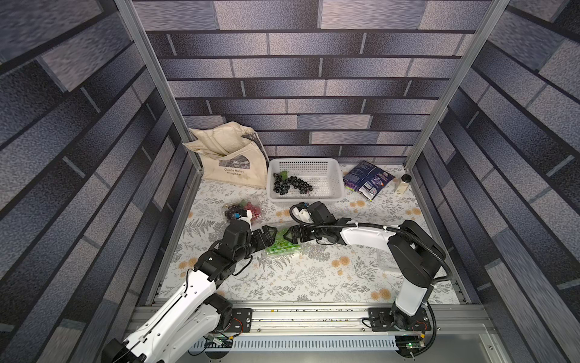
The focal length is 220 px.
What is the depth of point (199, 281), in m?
0.514
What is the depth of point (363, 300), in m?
0.797
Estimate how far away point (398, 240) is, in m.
0.497
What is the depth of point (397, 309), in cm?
65.7
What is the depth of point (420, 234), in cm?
51.7
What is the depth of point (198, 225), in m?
0.996
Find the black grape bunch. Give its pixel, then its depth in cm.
(282, 182), 104.7 cm
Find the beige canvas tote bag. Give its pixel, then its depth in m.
(241, 160), 1.083 m
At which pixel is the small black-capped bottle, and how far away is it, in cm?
(405, 179), 104.3 cm
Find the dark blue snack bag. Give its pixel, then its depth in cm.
(371, 181), 110.7 cm
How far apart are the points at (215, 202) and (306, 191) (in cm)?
45.1
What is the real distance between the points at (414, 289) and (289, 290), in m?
0.437
